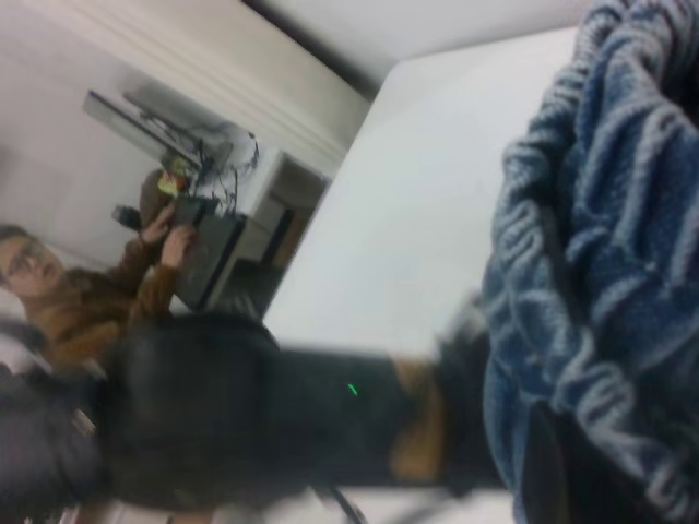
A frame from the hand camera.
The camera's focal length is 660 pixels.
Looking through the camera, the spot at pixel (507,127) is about 62.4 cm away.
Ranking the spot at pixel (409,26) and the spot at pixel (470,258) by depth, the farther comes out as the spot at pixel (409,26).
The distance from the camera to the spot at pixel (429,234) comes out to 66.4 cm.
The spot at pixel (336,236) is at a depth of 85.8 cm.
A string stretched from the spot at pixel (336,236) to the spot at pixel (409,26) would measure 27.4 cm.
